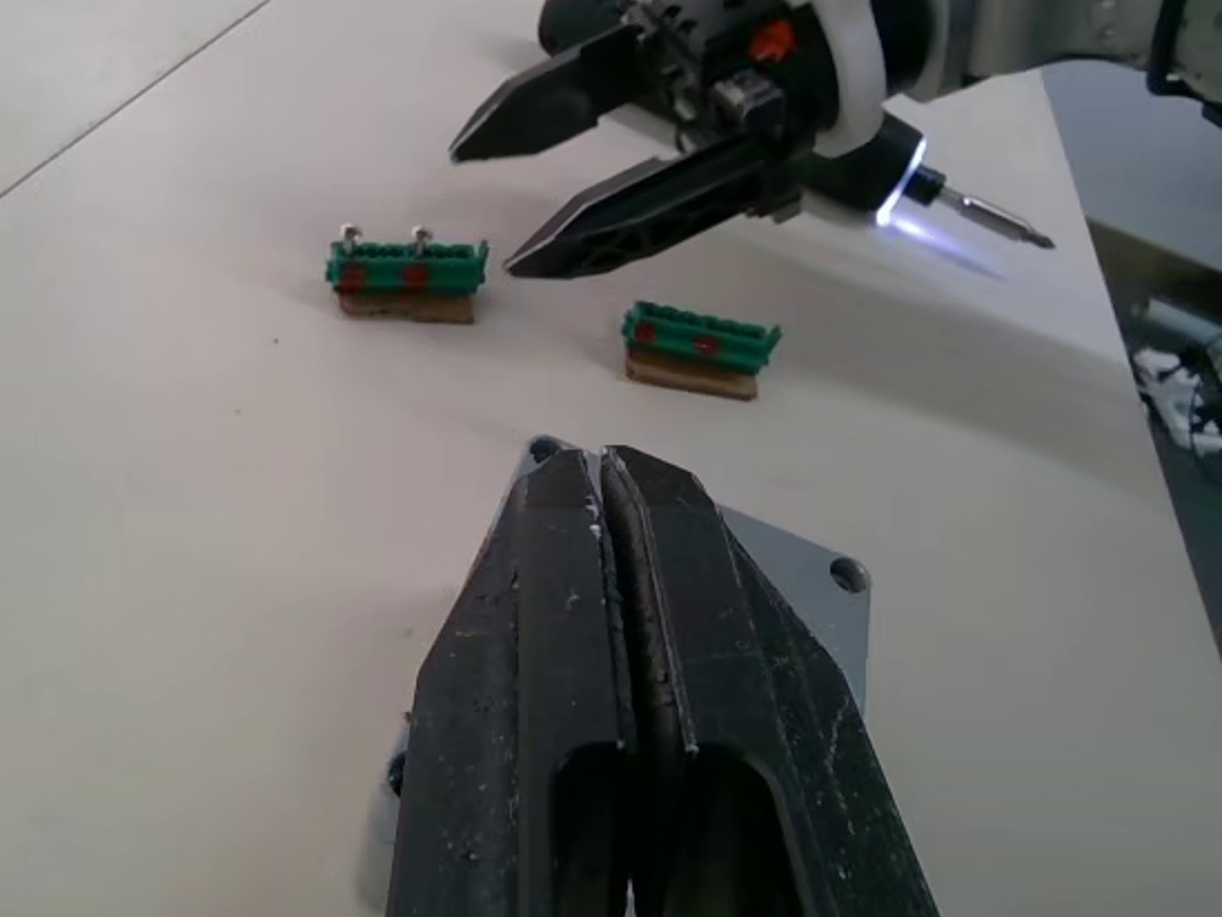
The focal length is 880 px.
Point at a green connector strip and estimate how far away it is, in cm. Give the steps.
Pixel: (740, 348)
Edges: (624, 324), (771, 352)
Span in the image = √((771 − 624)² + (352 − 324)²) = 150 px
Real span ≈ 4.3 cm
Distance = focal length × real span / span in the image = 880 × 4.3 / 150 = 25.2 cm
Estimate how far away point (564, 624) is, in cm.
6.4
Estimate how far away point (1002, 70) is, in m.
0.26
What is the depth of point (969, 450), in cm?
27.0
